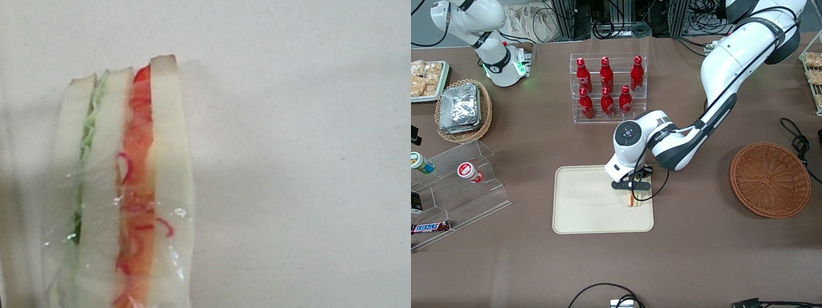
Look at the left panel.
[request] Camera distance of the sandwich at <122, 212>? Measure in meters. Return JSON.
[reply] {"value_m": 0.142}
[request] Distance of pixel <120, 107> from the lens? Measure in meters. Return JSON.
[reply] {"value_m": 0.176}
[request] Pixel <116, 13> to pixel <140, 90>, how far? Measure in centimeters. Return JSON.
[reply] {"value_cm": 5.0}
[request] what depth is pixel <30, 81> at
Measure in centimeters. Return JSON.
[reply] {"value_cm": 20.8}
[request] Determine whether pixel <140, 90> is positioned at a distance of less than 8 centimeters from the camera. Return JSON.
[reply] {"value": false}
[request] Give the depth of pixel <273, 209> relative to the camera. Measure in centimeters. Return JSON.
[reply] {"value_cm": 21.9}
